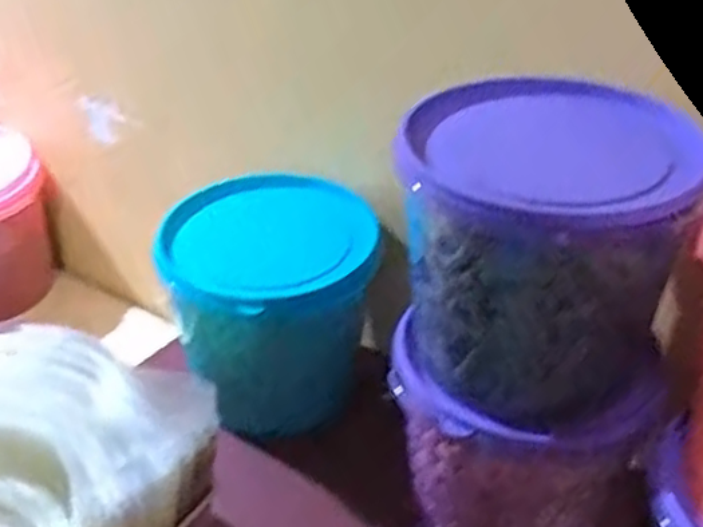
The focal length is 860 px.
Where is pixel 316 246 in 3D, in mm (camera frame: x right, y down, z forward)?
(-32, -15, 792)

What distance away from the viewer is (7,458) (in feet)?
2.22

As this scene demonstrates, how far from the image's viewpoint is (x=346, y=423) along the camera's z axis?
937 millimetres

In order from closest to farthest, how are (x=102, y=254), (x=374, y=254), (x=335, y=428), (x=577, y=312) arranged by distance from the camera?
1. (x=577, y=312)
2. (x=374, y=254)
3. (x=335, y=428)
4. (x=102, y=254)

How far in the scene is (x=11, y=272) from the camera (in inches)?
46.97

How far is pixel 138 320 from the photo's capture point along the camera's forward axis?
1152 mm

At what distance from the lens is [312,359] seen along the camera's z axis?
2.752 ft

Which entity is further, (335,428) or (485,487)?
(335,428)

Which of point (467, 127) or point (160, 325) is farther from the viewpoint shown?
point (160, 325)

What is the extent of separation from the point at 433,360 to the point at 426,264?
0.08 metres

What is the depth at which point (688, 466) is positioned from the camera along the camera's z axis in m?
0.56

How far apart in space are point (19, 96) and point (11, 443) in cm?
66.2

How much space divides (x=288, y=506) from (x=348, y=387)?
0.15m

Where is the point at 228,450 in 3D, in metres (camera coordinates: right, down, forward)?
(-0.116, 0.176, 0.809)

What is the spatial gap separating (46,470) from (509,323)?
1.209 ft

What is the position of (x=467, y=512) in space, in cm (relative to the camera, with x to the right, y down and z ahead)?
(9.3, 19.9, 68.6)

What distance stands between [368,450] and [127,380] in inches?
14.32

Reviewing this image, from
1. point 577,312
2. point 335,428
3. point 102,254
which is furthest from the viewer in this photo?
point 102,254

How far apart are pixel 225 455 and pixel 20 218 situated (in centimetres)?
49.8

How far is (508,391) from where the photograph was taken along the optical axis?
2.008ft

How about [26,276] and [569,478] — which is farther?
[26,276]

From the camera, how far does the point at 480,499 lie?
0.67 meters

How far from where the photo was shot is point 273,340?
2.552 feet
